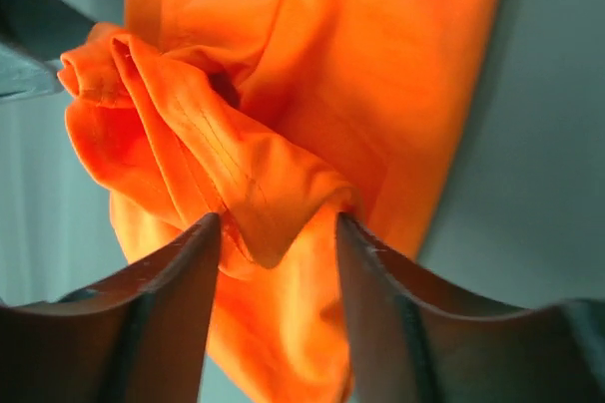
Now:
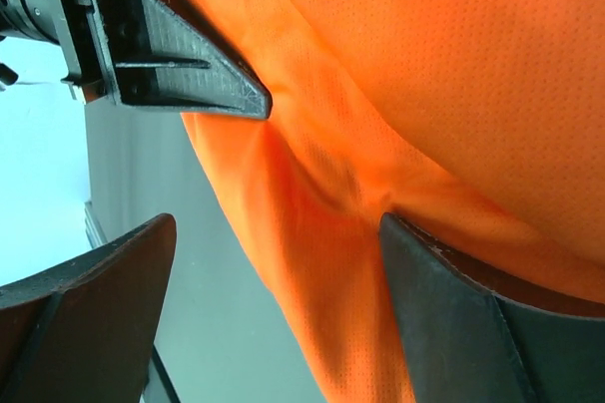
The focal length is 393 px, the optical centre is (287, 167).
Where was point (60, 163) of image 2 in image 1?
out of view
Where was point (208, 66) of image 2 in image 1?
hidden
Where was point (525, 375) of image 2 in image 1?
on the gripper
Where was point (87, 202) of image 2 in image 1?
out of view
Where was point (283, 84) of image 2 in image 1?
moved
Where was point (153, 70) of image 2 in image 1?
hidden
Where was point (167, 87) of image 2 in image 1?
hidden
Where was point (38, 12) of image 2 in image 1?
out of view
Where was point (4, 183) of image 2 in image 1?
out of view
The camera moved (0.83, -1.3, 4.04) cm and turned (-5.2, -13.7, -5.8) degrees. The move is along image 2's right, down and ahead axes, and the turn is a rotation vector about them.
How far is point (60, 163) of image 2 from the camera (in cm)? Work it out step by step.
Same point in image 1: out of view, so can't triangulate
Depth by eye ≈ 75.9 cm
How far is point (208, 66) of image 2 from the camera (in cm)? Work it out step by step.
Same point in image 1: hidden, so can't triangulate
Depth by eye ≈ 18.5 cm
